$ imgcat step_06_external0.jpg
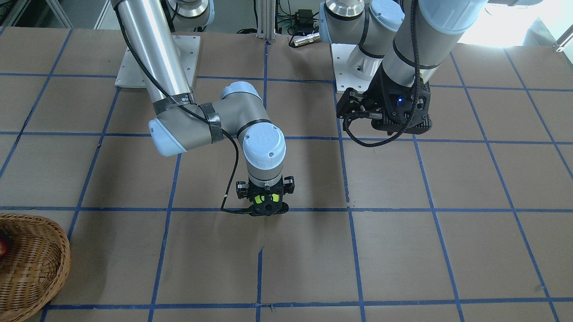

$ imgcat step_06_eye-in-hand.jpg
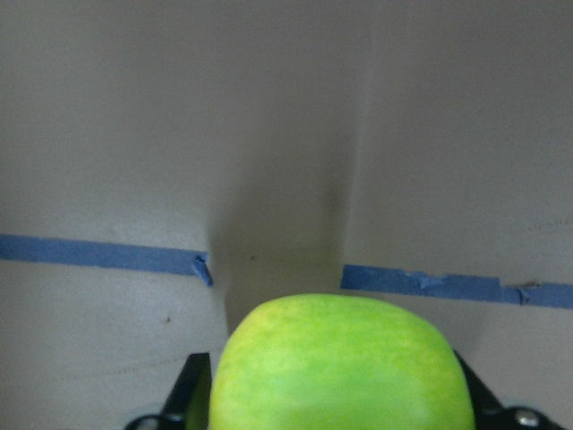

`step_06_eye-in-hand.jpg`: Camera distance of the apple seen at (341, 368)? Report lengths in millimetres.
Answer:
108 mm
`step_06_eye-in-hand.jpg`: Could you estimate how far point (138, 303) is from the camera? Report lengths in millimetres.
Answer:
161 mm
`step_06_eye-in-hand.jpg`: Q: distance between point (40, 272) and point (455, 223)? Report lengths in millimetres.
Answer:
157 mm
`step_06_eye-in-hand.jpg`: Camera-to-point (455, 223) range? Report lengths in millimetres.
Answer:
151 mm
